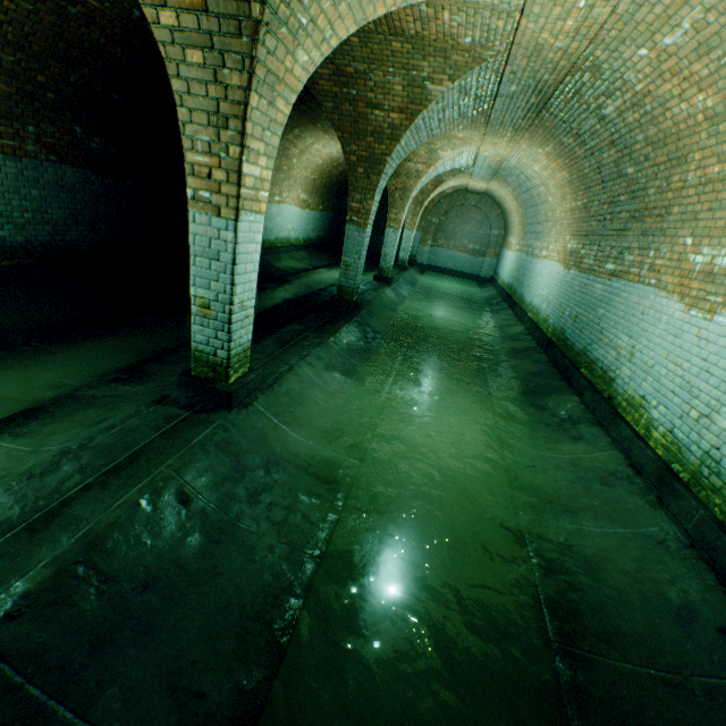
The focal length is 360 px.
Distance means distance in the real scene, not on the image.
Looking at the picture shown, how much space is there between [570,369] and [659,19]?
4.79 metres

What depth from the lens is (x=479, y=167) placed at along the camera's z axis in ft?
40.1

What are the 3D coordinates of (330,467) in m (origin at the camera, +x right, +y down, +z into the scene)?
(-0.33, 1.06, 3.67)

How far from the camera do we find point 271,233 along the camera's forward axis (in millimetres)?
14195

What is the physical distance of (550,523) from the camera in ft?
11.6

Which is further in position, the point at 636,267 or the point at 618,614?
the point at 636,267

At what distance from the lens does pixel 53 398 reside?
3.89m

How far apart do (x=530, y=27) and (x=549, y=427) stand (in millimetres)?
4886

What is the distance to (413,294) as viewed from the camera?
13750mm

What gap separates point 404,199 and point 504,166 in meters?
3.37

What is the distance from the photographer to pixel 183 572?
2.32m

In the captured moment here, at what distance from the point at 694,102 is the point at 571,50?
1.46 meters

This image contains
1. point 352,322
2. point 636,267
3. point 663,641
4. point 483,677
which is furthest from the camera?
point 352,322

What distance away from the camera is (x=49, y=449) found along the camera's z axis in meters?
2.96

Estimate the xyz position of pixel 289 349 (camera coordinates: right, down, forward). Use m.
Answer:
(-1.10, -0.20, 5.46)

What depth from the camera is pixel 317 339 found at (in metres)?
6.11

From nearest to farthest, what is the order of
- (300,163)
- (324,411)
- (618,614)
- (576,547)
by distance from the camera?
(618,614) < (576,547) < (324,411) < (300,163)

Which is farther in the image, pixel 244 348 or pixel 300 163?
pixel 300 163

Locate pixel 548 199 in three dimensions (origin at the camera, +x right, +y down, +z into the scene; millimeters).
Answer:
(5273, -4660, 10320)

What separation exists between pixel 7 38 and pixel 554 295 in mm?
10763

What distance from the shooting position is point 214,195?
9.92 feet

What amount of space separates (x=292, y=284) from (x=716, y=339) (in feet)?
35.0

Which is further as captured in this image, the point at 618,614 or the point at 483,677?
the point at 618,614
